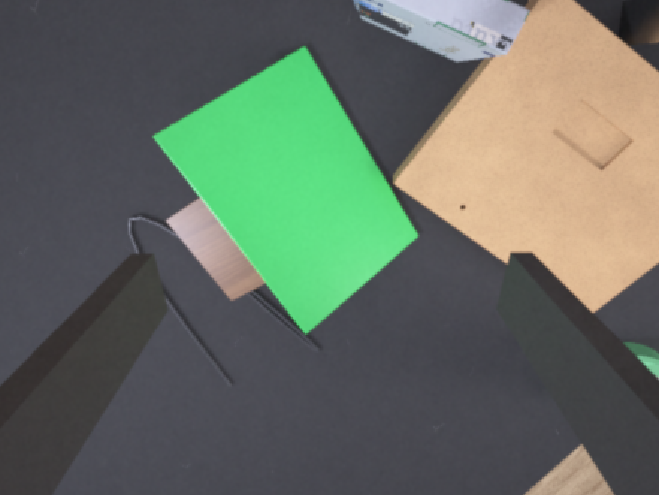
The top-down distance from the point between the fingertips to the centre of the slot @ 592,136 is 15.5 cm.
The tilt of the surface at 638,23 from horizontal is 90°.
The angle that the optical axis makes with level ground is 62°.
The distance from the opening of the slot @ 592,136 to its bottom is 0.4 cm.
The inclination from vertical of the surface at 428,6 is 89°.
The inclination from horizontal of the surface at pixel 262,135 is 35°.
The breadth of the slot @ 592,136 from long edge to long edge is 2.6 cm.
